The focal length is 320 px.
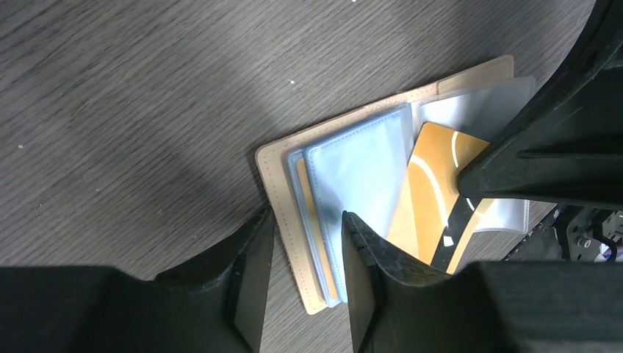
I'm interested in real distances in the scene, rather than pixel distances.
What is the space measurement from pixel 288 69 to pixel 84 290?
0.12m

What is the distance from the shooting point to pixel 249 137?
137 millimetres

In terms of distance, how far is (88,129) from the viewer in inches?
4.38

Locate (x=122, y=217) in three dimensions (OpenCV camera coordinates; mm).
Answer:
(-75, 16, 125)

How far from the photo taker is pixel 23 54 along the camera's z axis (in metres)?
0.10

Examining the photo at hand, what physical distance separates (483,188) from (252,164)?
4.83 inches

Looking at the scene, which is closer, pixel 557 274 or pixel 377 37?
pixel 557 274

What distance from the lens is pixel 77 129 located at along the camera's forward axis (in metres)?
0.11

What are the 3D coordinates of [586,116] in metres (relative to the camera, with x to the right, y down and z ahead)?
(0.115, -0.025, 0.131)

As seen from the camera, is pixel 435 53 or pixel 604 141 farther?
pixel 435 53

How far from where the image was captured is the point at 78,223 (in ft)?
0.39

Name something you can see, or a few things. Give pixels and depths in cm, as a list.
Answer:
- orange credit card (428, 180): 17.9 cm
- card holder (273, 168): 14.4 cm
- desk (133, 103): 11.5 cm

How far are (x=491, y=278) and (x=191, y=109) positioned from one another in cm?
11.8

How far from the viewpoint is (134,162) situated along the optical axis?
12.1cm

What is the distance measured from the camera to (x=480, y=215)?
0.20 metres

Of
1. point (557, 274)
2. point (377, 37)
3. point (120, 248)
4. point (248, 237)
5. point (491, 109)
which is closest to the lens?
point (557, 274)

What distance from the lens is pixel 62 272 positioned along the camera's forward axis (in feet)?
0.11

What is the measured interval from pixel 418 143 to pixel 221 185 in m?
0.10
